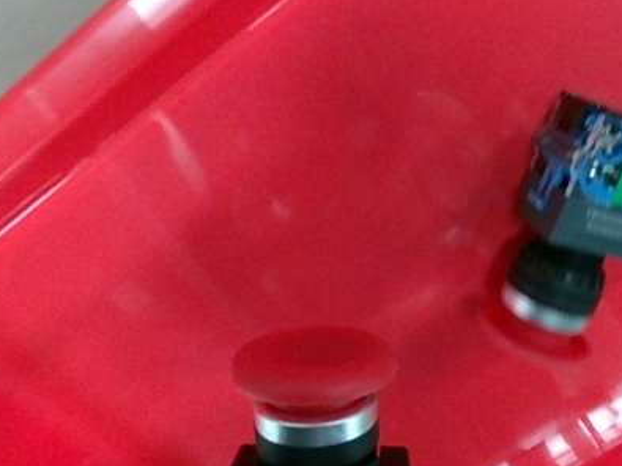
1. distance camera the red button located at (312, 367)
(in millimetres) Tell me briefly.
Seen from the camera, the red button located at (312, 367) lies at a depth of 146mm.
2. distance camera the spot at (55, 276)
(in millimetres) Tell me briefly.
Seen from the camera, the spot at (55, 276) lies at a depth of 204mm.
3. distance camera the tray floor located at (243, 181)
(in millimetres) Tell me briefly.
Seen from the camera, the tray floor located at (243, 181) lies at a depth of 192mm.
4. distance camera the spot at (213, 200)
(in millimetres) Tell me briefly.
Seen from the camera, the spot at (213, 200) lies at a depth of 195mm.
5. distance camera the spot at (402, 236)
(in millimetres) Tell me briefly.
Seen from the camera, the spot at (402, 236) lies at a depth of 202mm.
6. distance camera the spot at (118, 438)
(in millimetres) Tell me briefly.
Seen from the camera, the spot at (118, 438) lies at a depth of 235mm.
